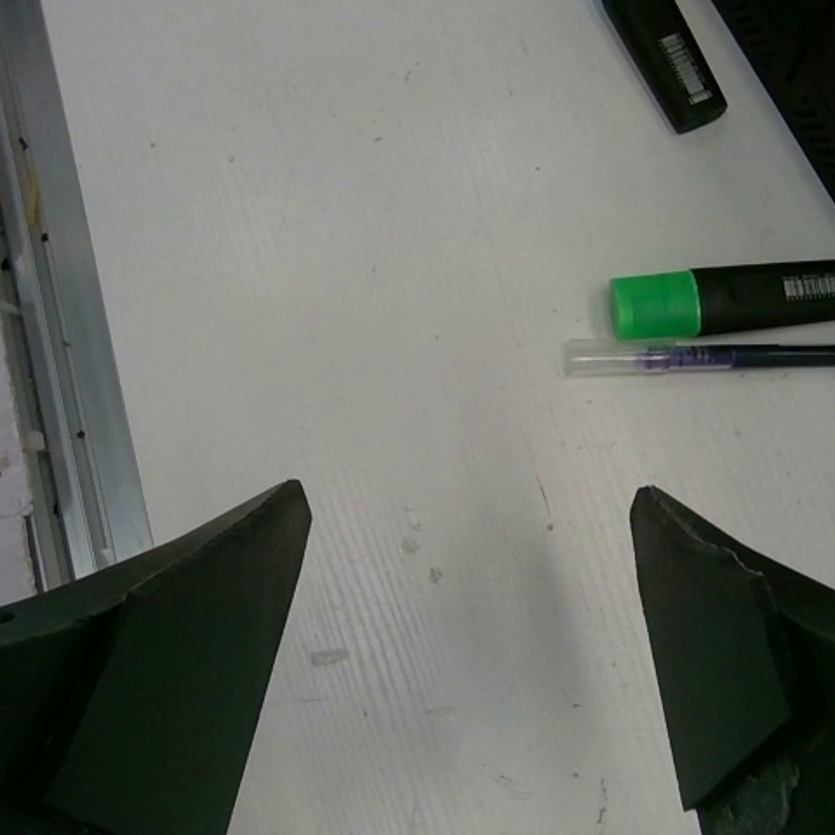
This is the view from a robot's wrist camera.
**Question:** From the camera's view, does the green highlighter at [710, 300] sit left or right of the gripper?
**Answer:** right

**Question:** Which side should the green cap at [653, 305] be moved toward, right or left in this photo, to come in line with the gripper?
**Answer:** left

